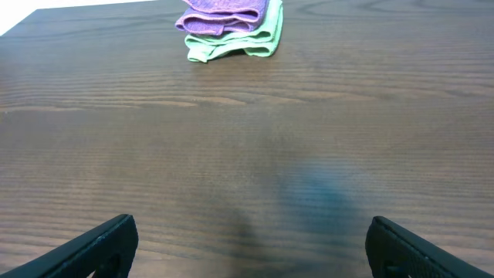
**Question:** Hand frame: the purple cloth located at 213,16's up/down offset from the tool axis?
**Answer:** up by 7.3 cm

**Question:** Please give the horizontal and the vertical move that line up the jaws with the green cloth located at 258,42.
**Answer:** right by 1.4 cm, then up by 3.9 cm

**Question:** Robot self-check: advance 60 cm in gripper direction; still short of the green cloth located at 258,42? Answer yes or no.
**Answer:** no

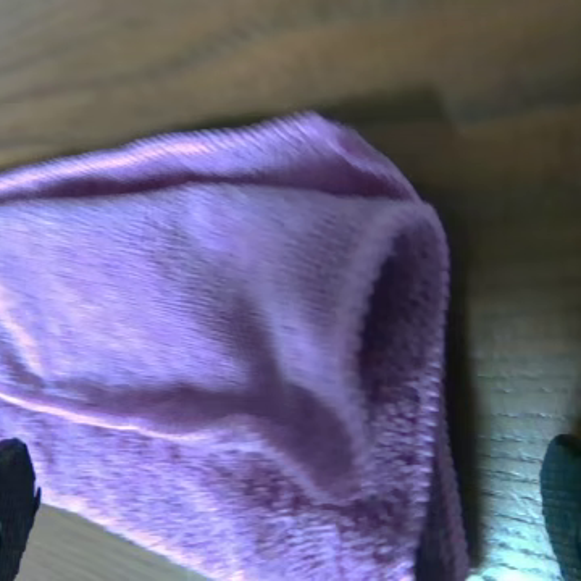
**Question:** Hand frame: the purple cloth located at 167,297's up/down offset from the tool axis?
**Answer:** up by 0.9 cm

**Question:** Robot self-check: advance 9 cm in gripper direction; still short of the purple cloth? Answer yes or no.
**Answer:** no

